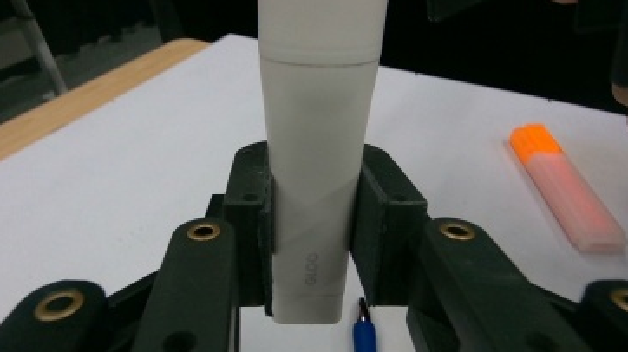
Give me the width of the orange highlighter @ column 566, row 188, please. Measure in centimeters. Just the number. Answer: 2.9
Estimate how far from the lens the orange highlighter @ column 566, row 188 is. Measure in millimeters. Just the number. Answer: 245
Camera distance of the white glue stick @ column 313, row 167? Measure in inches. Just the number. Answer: 3.5
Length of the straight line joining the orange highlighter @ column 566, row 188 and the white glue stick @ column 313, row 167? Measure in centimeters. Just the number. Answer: 23.9
